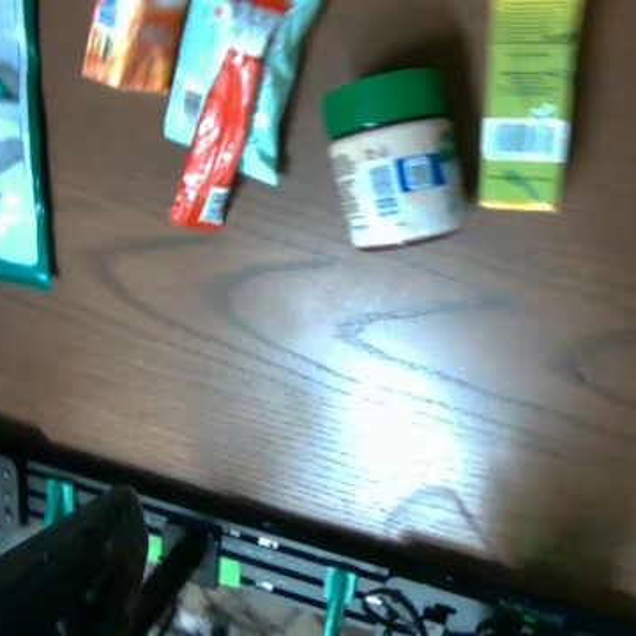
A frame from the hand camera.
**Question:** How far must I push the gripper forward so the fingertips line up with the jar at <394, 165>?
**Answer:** Close to 0.213 meters.

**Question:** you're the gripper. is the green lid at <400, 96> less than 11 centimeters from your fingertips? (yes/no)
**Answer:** no

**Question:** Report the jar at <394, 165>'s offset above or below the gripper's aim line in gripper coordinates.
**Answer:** Go 0.022 meters up.

